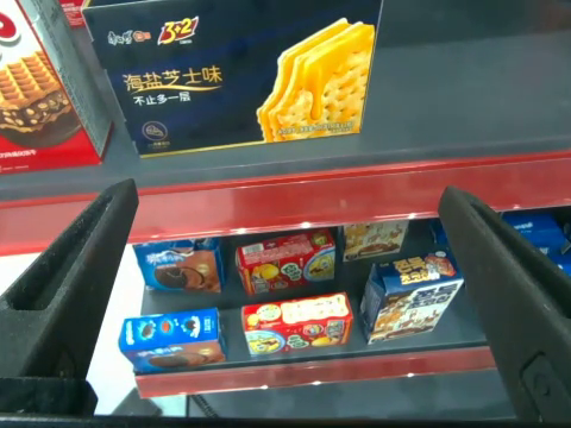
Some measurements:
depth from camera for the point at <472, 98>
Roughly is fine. 29 centimetres
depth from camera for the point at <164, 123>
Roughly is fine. 24 centimetres
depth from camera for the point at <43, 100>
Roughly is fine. 21 centimetres
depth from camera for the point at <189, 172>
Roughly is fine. 25 centimetres
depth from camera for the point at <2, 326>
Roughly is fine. 7 centimetres
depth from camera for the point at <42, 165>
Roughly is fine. 25 centimetres
